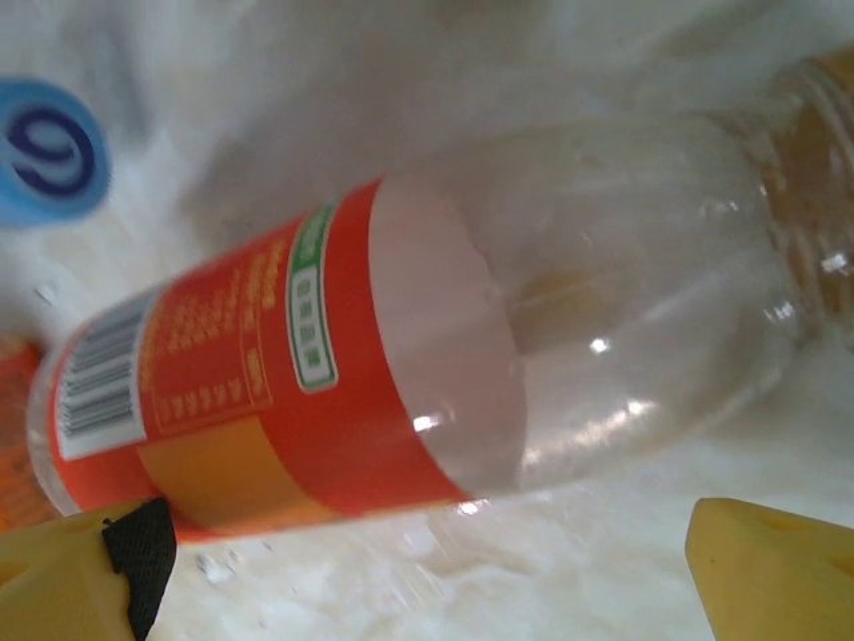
| offset from gripper axis to the orange label at pixel (232,393) (m; use signs: + is right and down) | [-0.030, -0.029] |
